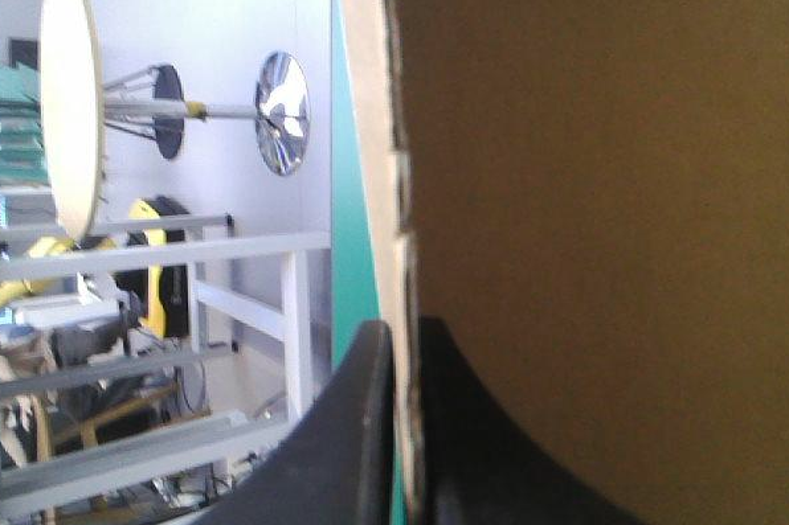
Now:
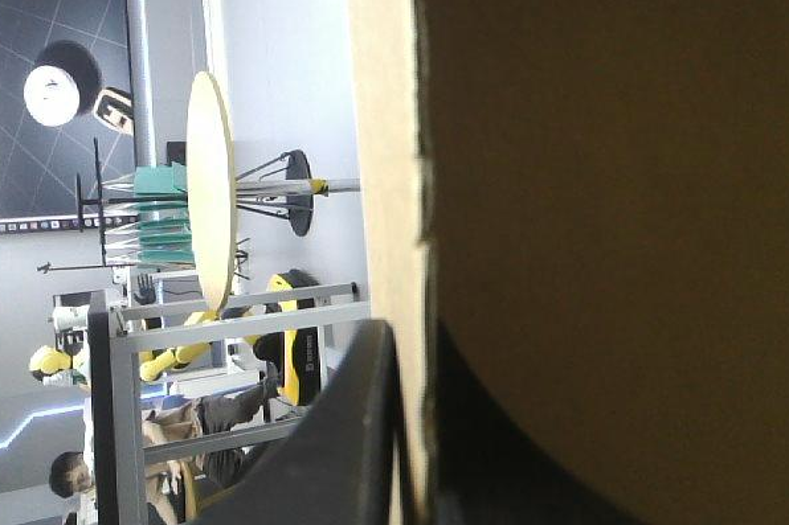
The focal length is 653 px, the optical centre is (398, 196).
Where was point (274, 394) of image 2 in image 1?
[135, 325]
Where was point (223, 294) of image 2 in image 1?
[85, 222]
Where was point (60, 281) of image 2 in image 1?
out of view
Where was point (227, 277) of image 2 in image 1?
[91, 203]
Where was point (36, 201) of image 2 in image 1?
out of view
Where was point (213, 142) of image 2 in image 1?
[78, 55]
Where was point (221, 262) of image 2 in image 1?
[85, 187]
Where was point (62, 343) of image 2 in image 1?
out of view
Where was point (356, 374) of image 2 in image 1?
on the gripper
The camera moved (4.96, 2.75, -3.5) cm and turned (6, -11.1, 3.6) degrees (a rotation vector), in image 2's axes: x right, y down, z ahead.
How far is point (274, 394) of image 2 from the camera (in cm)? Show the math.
Same point in image 1: (135, 325)
Lens distortion: small
Without the rotation = (135, 325) rotated by (-6, 11.1, -3.6) degrees = (278, 401)
Parallax in y = 401 - 394 = 7 px, too small to triangulate
Depth by eye ≈ 481.0 cm
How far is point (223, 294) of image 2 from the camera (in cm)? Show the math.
Same point in image 1: (85, 222)
Lens distortion: small
Without the rotation = (85, 222) rotated by (-6, 11.1, -3.6) degrees = (231, 302)
Parallax in x = 231 - 223 = 8 px, too small to triangulate
Depth by eye ≈ 259.0 cm
